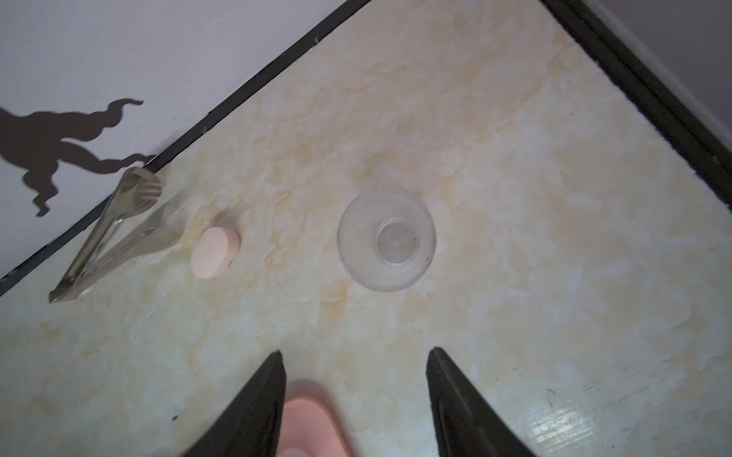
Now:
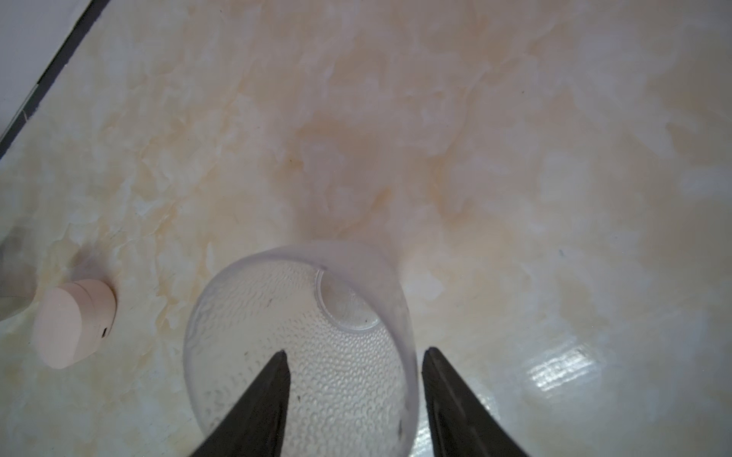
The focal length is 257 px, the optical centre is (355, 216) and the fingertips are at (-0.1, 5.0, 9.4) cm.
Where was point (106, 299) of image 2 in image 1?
[235, 242]
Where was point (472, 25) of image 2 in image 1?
[470, 115]
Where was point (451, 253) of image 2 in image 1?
[452, 227]
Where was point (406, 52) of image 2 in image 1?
[436, 124]
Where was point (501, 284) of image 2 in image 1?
[478, 246]
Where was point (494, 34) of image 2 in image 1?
[480, 121]
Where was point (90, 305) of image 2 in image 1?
[230, 241]
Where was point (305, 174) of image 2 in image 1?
[373, 178]
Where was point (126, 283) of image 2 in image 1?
[248, 234]
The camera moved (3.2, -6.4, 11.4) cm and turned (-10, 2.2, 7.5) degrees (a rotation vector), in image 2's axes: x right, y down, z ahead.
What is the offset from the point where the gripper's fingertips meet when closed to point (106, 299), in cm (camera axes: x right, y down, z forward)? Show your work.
In image 1: (235, 242)
Lens distortion: small
Without the rotation = (235, 242) rotated by (10, -2.2, -7.5) degrees = (225, 213)
Shift in x = 225 − 106 = 119 px
Pixels from centre = 225 − 355 = -130 px
Depth = (focal length × move right − pixels from centre × move ahead) ÷ shift = (257 × 3.2 − (-130) × 11.4) ÷ 119 = (822.4 − (-1482)) ÷ 119 = 2304.4 ÷ 119 = 19.4 cm
Right of the camera ≈ -18.8 cm
Down from the camera ≈ 5.9 cm
Offset = (right, down, depth) − fingertips = (-18.8, 5.9, 19.4) − (-0.1, 5.0, 9.4) = (-18.7, 0.9, 10.0) cm
Between the fingers? no
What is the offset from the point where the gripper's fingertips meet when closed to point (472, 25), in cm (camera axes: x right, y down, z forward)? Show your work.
In image 1: (470, 115)
Lens distortion: small, but non-square pixels can throw off triangulation
Depth ≈ 12.8 cm
Right of the camera ≈ 5.9 cm
Down from the camera ≈ -9.0 cm
Offset = (right, down, depth) − fingertips = (5.9, -9.0, 12.8) − (-0.1, 5.0, 9.4) = (6.0, -14.0, 3.4) cm
Between the fingers? no
